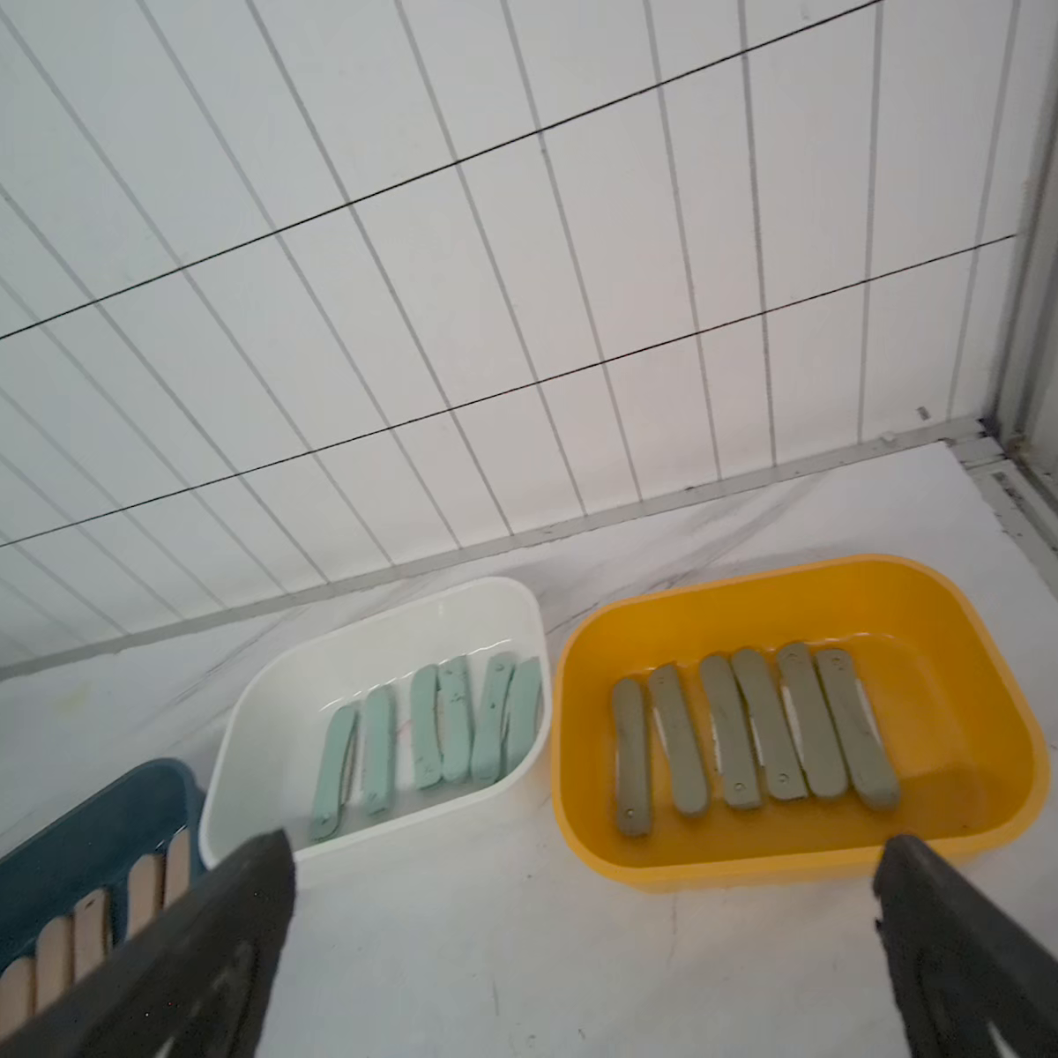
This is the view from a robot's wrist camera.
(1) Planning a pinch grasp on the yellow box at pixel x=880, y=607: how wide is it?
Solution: To fit around the yellow box at pixel x=880, y=607, the fingers should spread 16.6 cm.
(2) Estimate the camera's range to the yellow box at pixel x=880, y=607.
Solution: The yellow box at pixel x=880, y=607 appears at a camera distance of 38.3 cm.
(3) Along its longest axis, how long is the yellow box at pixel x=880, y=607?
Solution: The physical length of the yellow box at pixel x=880, y=607 comes to roughly 24.5 cm.
